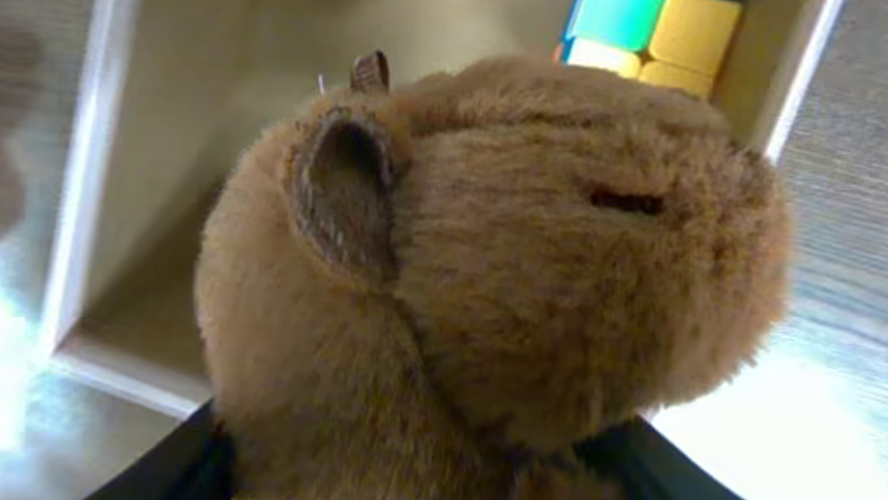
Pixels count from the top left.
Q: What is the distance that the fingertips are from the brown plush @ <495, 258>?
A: 1.5 in.
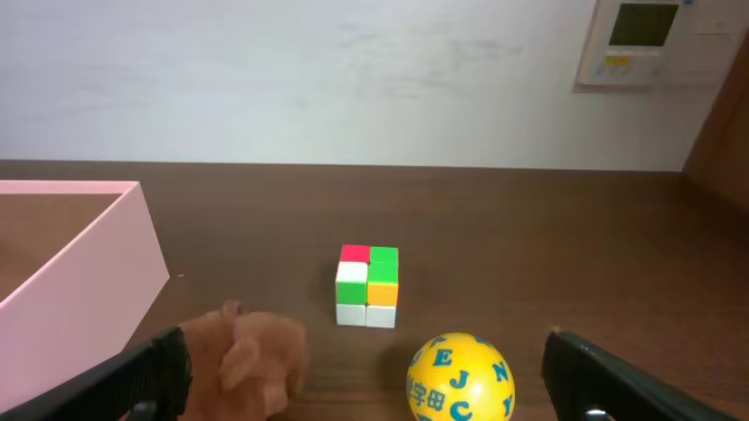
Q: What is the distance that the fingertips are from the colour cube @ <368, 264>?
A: 8.5 in.
